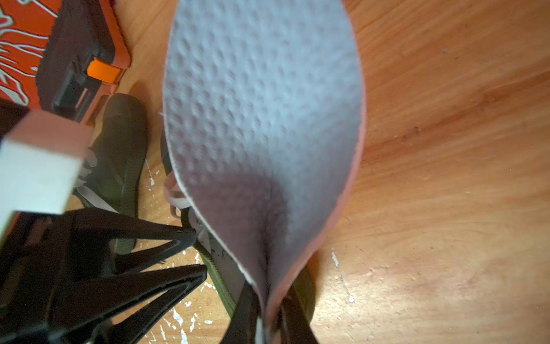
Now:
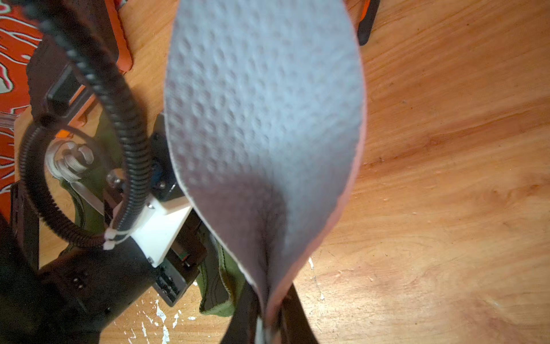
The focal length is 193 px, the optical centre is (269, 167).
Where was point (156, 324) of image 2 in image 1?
[174, 328]
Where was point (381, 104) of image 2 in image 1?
[413, 60]
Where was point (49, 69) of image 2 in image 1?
[53, 77]
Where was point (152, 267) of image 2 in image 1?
moved
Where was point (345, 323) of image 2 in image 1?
[382, 330]
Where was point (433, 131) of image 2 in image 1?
[489, 84]
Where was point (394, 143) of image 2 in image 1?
[434, 106]
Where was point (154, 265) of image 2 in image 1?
moved
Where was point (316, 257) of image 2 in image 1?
[341, 253]
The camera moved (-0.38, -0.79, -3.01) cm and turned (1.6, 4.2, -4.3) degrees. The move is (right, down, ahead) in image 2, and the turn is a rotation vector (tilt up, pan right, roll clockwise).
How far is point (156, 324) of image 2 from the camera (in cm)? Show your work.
In image 1: (174, 328)
Lens distortion: small, but non-square pixels can throw off triangulation
Depth by eye ≈ 30.1 cm
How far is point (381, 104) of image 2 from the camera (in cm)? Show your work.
In image 1: (413, 60)
Lens distortion: small, but non-square pixels can throw off triangulation
Depth by eye ≈ 19.7 cm
